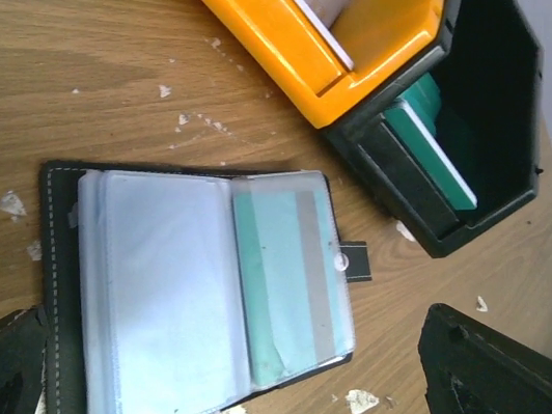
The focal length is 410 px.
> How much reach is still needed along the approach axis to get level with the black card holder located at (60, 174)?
I'd say 0.064 meters.
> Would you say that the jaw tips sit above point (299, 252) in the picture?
No.
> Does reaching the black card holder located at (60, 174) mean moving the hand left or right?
Looks like left.
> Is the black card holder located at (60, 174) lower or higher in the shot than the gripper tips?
The black card holder located at (60, 174) is higher in the shot.
